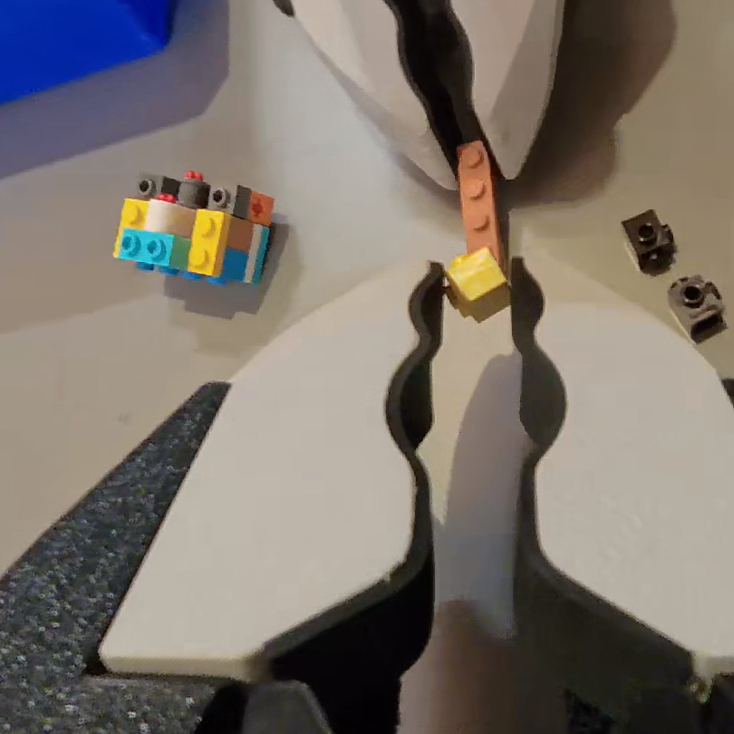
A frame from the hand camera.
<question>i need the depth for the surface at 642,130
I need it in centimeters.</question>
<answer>It's about 17.2cm away.</answer>
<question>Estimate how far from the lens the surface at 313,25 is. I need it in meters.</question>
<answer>About 0.167m from the camera.</answer>
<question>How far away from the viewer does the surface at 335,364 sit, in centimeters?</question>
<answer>Its depth is about 10.0cm.</answer>
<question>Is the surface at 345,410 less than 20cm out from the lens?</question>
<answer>yes</answer>
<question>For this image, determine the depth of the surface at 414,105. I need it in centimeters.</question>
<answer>The surface at 414,105 sits about 16.6cm away.</answer>
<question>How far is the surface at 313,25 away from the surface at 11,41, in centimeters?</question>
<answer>Best guess: 12.5cm.</answer>
